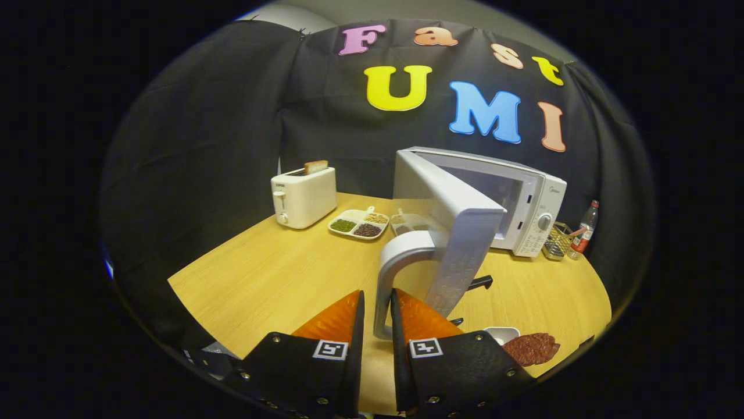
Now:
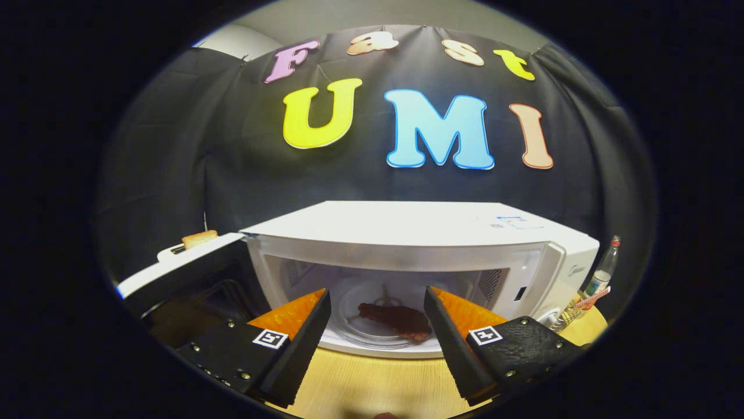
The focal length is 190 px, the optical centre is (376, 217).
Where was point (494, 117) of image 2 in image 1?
[525, 109]
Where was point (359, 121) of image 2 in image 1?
[428, 97]
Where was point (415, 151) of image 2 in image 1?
[468, 124]
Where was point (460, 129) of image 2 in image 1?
[499, 114]
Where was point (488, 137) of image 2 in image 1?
[519, 122]
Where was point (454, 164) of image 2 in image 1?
[493, 136]
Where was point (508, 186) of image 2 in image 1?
[529, 157]
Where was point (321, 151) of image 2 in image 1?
[398, 114]
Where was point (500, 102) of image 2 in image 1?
[531, 99]
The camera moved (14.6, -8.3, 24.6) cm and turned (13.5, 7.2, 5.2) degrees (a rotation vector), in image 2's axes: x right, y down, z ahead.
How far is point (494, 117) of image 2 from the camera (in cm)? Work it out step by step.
In image 1: (525, 109)
Lens distortion: too large to triangulate
Depth: about 44.9 cm
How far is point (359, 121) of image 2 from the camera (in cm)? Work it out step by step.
In image 1: (428, 97)
Lens distortion: too large to triangulate
Depth: about 52.4 cm
